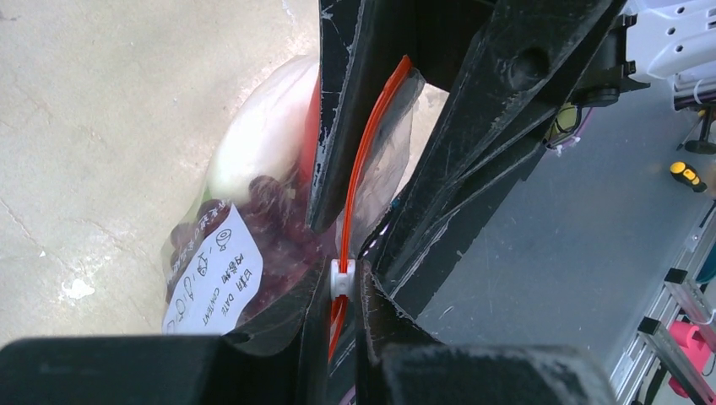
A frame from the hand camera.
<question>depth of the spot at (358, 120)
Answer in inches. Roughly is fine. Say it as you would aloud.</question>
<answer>five inches</answer>
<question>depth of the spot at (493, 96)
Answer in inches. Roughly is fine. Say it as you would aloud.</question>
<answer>three inches</answer>
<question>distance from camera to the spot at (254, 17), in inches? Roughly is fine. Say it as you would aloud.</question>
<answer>fourteen inches</answer>
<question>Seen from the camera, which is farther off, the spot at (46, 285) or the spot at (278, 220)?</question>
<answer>the spot at (46, 285)</answer>
